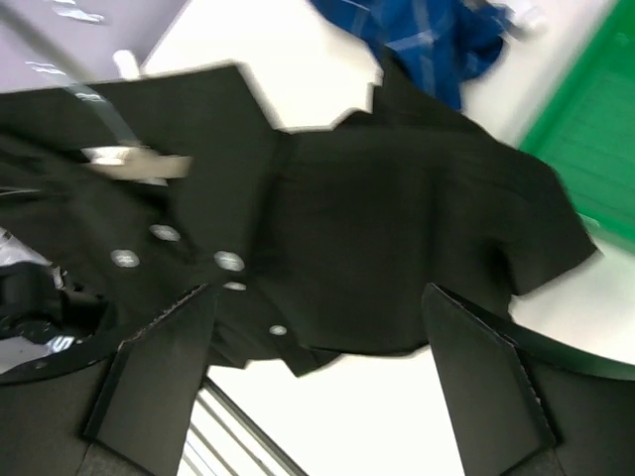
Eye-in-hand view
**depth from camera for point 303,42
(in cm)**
59.1

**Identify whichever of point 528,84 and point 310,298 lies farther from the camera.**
point 528,84

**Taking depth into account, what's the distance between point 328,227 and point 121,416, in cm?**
14.6

